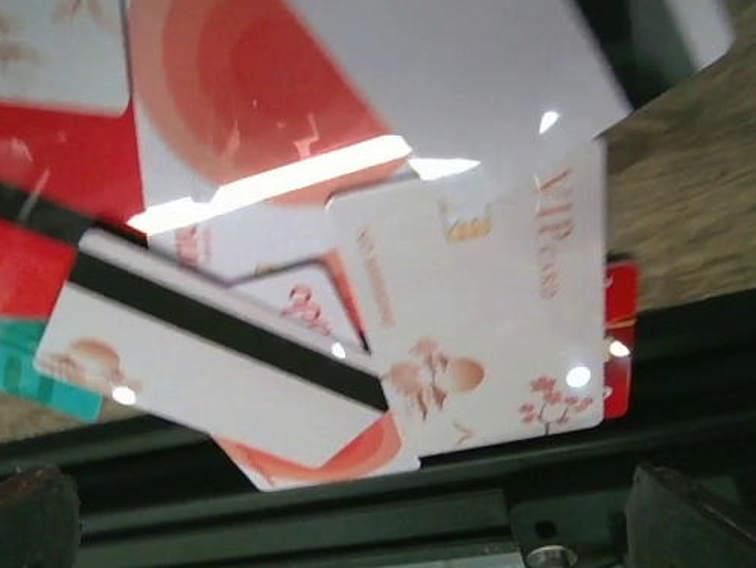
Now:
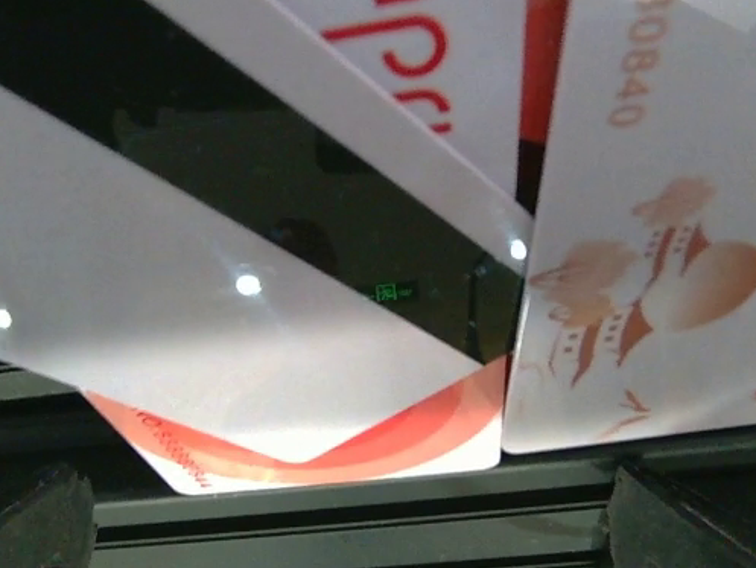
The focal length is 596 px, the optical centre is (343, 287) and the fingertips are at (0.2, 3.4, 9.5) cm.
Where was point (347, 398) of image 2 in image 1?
[328, 431]
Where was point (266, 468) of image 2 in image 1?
[302, 472]
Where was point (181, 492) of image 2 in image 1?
[261, 490]
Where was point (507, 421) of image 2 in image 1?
[405, 440]
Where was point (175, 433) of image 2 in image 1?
[253, 455]
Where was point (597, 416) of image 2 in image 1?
[446, 436]
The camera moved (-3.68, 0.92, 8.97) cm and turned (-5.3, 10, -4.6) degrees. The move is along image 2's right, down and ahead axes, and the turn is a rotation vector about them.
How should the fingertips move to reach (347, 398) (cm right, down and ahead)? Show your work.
Match in image 1: (328, 431)
Lens distortion: small
Corrected for the turn = (328, 431) rotated by (5.3, -10, 4.6) degrees = (214, 370)
Disparity in x = 214 - 347 = -133 px
Pixels from centre = 214 - 343 = -129 px
Depth = (focal length * move right - pixels from centre * move ahead) / disparity = (596 * (-3.68) - (-129) * 8.97) / (-133) = (-2193.28 - (-1157.13)) / (-133) = -1036.15 / (-133) = 7.8 cm
Right of the camera = (x - centre x) * depth / focal length = (347 - 343) * 7.8 / 596 = 0.1 cm
Down from the camera = (y - centre y) * depth / focal length = (398 - 287) * 7.8 / 596 = 1.5 cm
From the fingertips = (right, down, depth) - fingertips = (0.1, 1.5, 7.8) - (0.2, 3.4, 9.5) = (-0.1, -1.9, -1.7) cm
Between the fingers? no
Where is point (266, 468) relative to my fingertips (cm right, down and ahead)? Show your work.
Match in image 1: (302, 472)
Lens distortion: small
Corrected for the turn = (302, 472) rotated by (5.3, -10, 4.6) degrees = (185, 409)
Disparity in x = 185 - 266 = -81 px
Pixels from centre = 185 - 343 = -158 px
Depth = (focal length * move right - pixels from centre * move ahead) / disparity = (596 * (-3.68) - (-158) * 8.97) / (-81) = (-2193.28 - (-1417.26)) / (-81) = -776.02 / (-81) = 9.6 cm
Right of the camera = (x - centre x) * depth / focal length = (266 - 343) * 9.6 / 596 = -1.2 cm
Down from the camera = (y - centre y) * depth / focal length = (468 - 287) * 9.6 / 596 = 2.9 cm
From the fingertips = (right, down, depth) - fingertips = (-1.2, 2.9, 9.6) - (0.2, 3.4, 9.5) = (-1.4, -0.5, 0.1) cm
Between the fingers? yes
